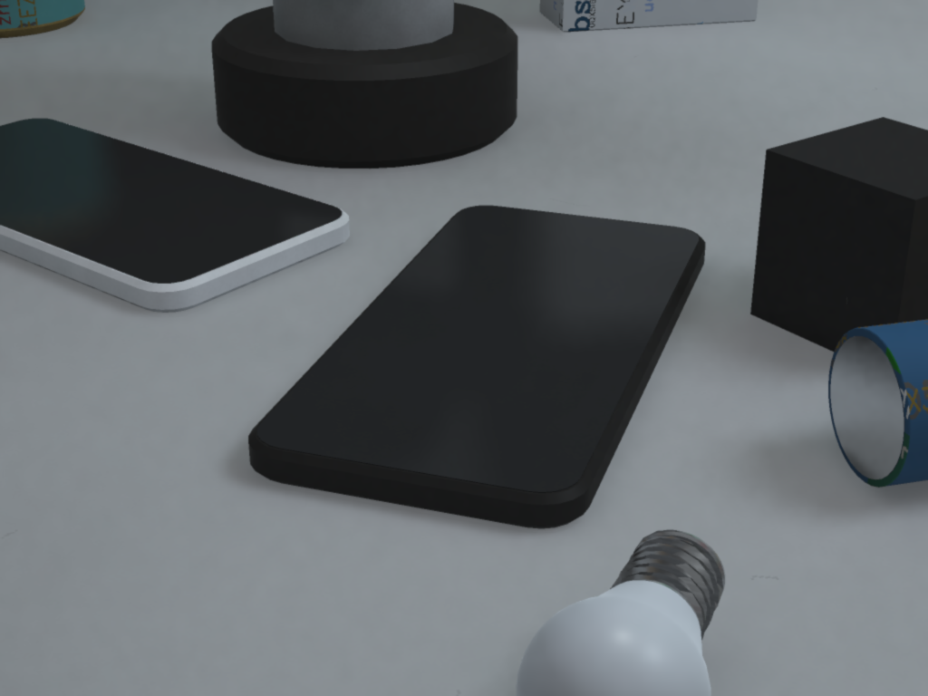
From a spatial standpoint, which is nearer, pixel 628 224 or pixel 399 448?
pixel 399 448

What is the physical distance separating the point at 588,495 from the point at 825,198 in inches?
4.20

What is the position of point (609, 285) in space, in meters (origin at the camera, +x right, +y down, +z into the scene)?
(0.038, -0.016, 0.375)

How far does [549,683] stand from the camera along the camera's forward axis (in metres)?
0.210

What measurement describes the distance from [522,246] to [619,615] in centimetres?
19.7

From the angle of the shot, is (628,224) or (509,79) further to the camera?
(509,79)

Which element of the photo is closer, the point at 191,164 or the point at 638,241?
the point at 638,241

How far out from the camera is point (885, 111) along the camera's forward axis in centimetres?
53.9

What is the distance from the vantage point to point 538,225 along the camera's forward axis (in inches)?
16.25

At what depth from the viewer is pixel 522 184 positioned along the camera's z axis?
1.534 ft

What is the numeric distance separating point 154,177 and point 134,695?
239mm

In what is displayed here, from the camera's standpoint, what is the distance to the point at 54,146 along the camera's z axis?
477 mm

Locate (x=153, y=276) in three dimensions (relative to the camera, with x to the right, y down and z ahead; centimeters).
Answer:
(-8.1, -1.9, 38.0)

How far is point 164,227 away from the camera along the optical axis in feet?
1.348

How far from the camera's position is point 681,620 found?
0.729ft

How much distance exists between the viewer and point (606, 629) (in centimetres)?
21.1

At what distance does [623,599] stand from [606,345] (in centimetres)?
13.0
